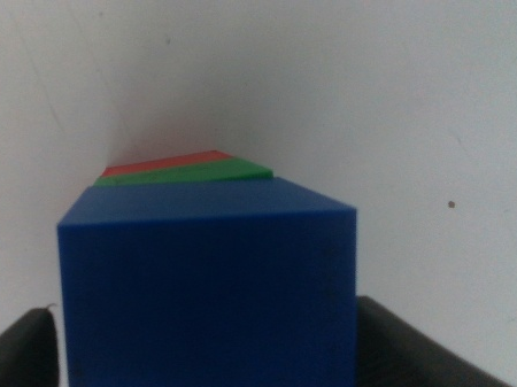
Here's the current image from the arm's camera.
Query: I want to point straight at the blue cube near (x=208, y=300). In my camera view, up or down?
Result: Up
